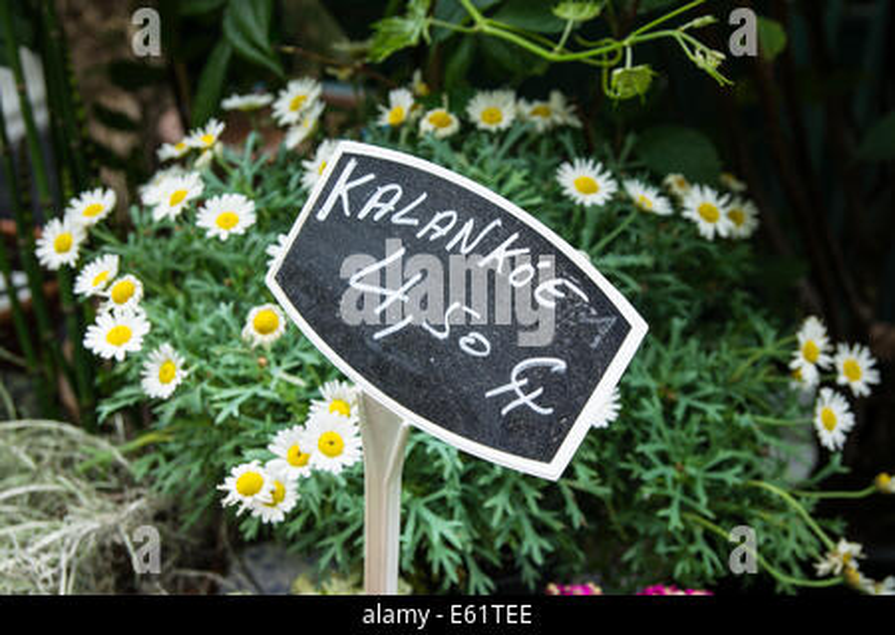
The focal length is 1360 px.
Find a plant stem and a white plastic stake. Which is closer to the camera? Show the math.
Plant stem: at (764, 560), depth ≈ 51.6 cm
White plastic stake: at (382, 494), depth ≈ 41.9 cm
Depths: 41.9 < 51.6
Answer: white plastic stake
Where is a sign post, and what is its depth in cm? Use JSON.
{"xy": [450, 325], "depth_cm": 40.1}
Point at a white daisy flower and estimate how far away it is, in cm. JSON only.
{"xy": [812, 351], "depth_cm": 50.8}
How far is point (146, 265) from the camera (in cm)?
52.5
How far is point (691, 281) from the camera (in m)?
0.565
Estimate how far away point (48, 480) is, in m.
0.548
